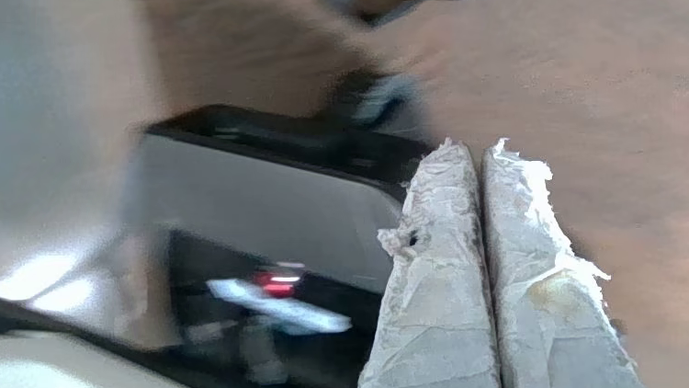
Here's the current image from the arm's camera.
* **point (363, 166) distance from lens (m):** 0.458
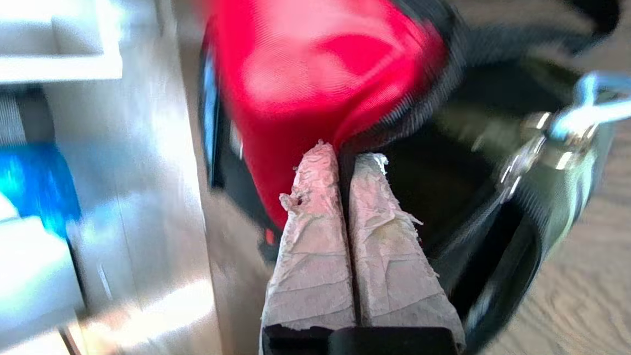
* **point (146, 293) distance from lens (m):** 1.203
